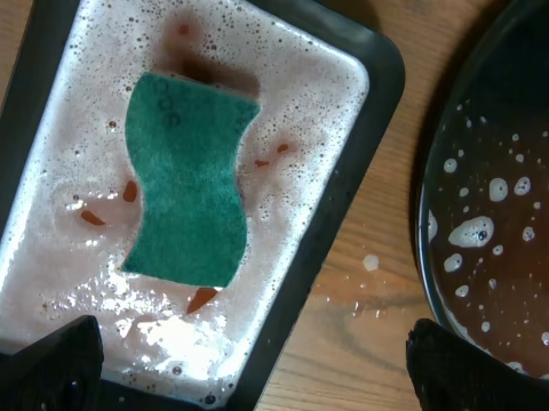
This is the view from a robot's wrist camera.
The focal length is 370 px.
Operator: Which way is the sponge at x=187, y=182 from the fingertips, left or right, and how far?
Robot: 3.7 centimeters to the left.
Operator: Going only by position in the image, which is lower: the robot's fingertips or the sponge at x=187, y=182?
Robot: The robot's fingertips.
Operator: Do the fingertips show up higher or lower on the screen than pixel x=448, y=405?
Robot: Higher.
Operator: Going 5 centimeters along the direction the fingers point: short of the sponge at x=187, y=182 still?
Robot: Yes.
